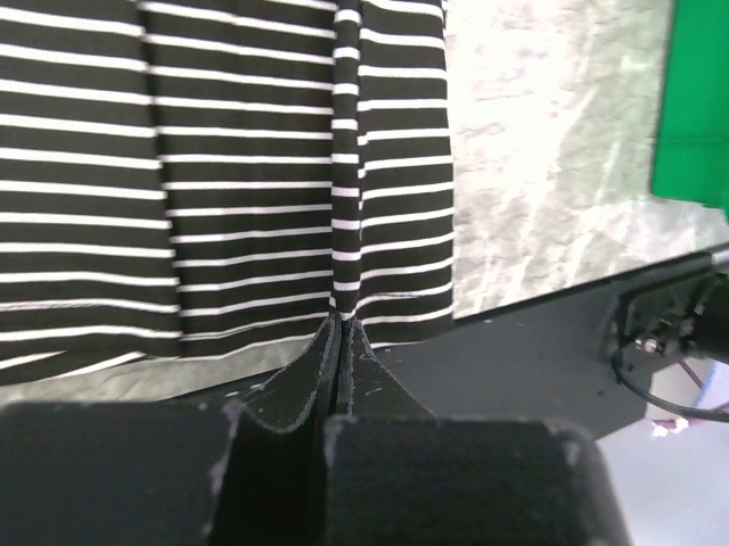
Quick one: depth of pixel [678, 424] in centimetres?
37.7 centimeters
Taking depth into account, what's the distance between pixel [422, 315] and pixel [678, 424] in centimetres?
31.9 centimeters
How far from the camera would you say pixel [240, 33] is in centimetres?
15.9 centimeters
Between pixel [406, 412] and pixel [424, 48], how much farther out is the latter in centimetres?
9.5 centimeters
